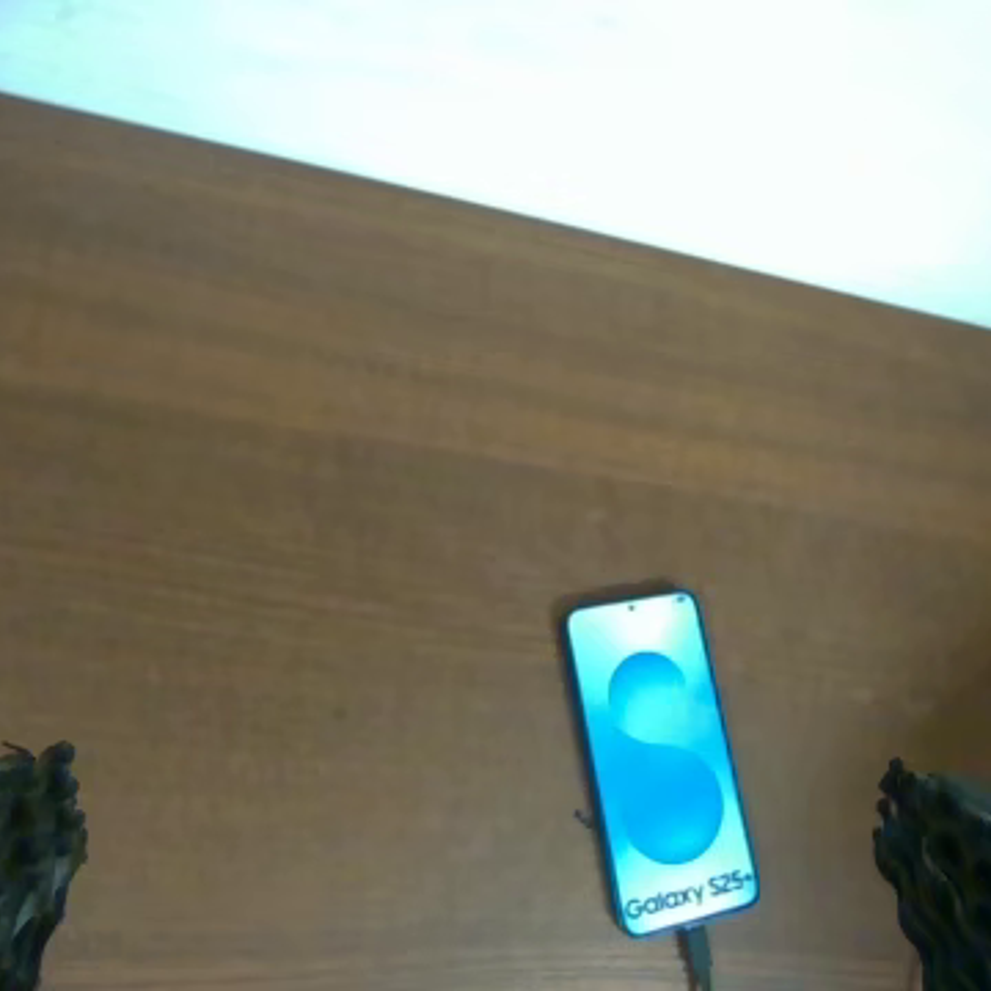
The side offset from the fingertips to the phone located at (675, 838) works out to 8.7 cm to the right.
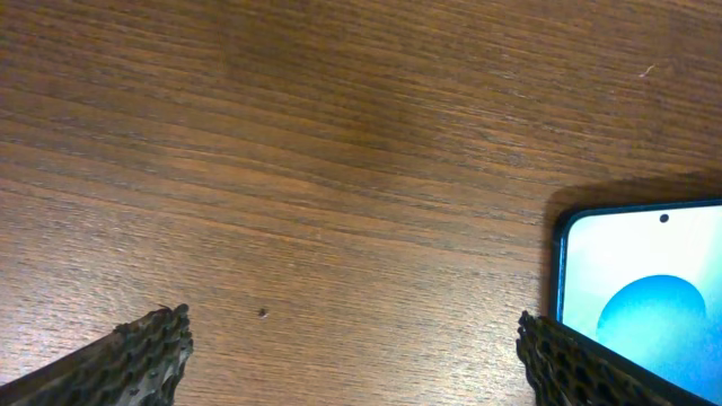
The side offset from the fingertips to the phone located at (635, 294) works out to 10.8 cm to the right.
